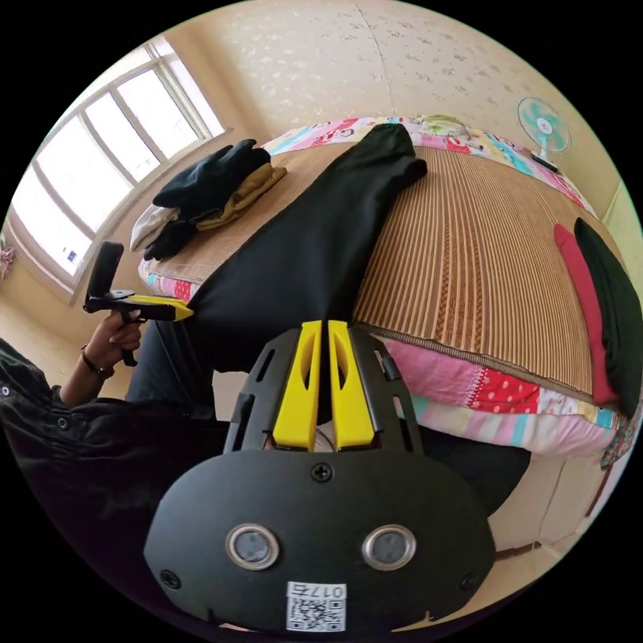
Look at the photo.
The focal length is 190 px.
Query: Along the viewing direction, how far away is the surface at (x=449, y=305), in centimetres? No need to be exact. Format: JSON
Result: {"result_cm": 19}
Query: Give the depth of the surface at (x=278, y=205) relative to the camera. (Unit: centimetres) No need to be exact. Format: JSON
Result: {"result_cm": 38}
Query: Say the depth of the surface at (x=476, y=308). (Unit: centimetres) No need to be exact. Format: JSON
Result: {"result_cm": 17}
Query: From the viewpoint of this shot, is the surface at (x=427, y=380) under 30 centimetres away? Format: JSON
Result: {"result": true}
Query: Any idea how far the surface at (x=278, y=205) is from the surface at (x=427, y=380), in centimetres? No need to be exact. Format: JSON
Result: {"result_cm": 46}
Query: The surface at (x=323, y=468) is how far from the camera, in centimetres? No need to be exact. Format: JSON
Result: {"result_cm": 5}
